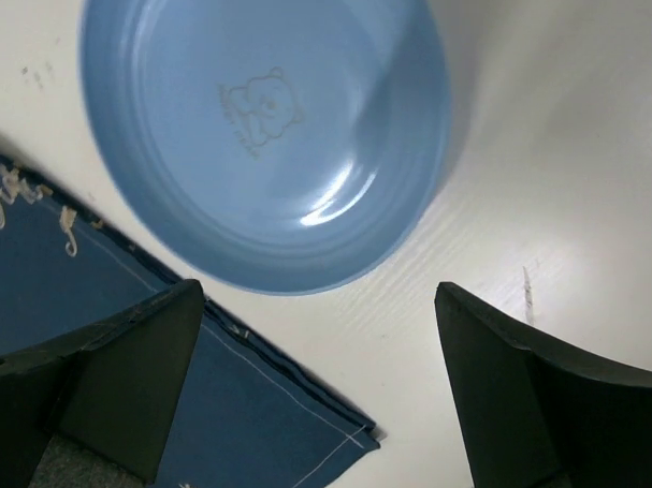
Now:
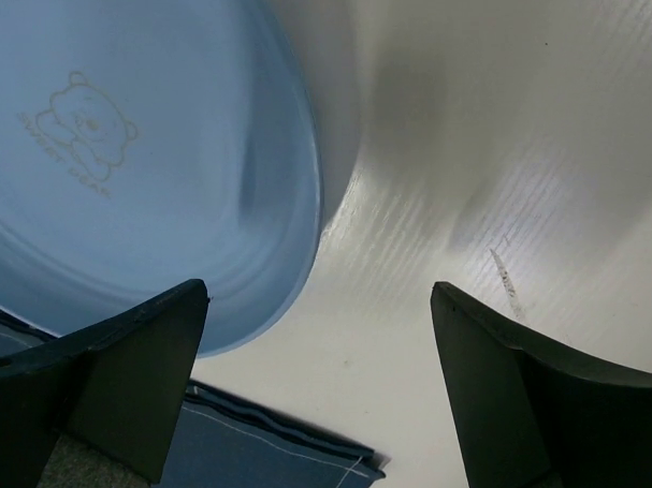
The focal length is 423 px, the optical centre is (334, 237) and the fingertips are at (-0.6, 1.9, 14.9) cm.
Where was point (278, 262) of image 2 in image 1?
[370, 236]
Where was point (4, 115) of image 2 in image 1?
[207, 82]
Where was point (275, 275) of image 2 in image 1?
[364, 245]
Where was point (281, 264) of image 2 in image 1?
[372, 238]
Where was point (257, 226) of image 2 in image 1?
[365, 204]
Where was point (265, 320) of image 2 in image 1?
[341, 279]
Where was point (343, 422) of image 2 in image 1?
[359, 390]
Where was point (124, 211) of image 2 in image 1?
[262, 172]
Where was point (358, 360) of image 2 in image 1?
[393, 337]
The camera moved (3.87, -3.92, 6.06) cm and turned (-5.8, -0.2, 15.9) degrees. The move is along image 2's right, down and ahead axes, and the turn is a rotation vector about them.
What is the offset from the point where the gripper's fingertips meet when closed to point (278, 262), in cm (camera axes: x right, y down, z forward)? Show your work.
Match in image 1: (370, 236)
Lens distortion: small
Without the rotation = (370, 236) rotated by (5.8, 0.2, -15.9) degrees = (364, 183)
Parallax in x = 364 − 278 = 86 px
Pixels from centre = 364 − 334 = 30 px
Depth = (focal length × move right − pixels from centre × move ahead) ÷ parallax = (423 × 3.87 − 30 × 6.06) ÷ 86 = (1637.01 − 181.8) ÷ 86 = 1455.21 ÷ 86 = 16.9 cm
Right of the camera = (x − centre x) × depth ÷ focal length = (278 − 334) × 16.9 ÷ 423 = -2.2 cm
Down from the camera = (y − centre y) × depth ÷ focal length = (262 − 237) × 16.9 ÷ 423 = 1.0 cm
Offset = (right, down, depth) − fingertips = (-2.2, 1.0, 16.9) − (-0.6, 1.9, 14.9) = (-1.6, -0.9, 2.0) cm
Between the fingers? no
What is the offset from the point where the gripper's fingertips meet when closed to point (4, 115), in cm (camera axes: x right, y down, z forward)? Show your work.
Match in image 1: (207, 82)
Lens distortion: small
Without the rotation = (207, 82) rotated by (5.8, 0.2, -15.9) degrees = (159, 75)
Parallax in x = 159 − 4 = 155 px
Pixels from centre = 159 − 334 = -175 px
Depth = (focal length × move right − pixels from centre × move ahead) ÷ parallax = (423 × 3.87 − (-175) × 6.06) ÷ 155 = (1637.01 − (-1060.5)) ÷ 155 = 2697.51 ÷ 155 = 17.4 cm
Right of the camera = (x − centre x) × depth ÷ focal length = (4 − 334) × 17.4 ÷ 423 = -13.6 cm
Down from the camera = (y − centre y) × depth ÷ focal length = (115 − 237) × 17.4 ÷ 423 = -5.0 cm
Offset = (right, down, depth) − fingertips = (-13.6, -5.0, 17.4) − (-0.6, 1.9, 14.9) = (-13.0, -6.9, 2.5) cm
Between the fingers? no
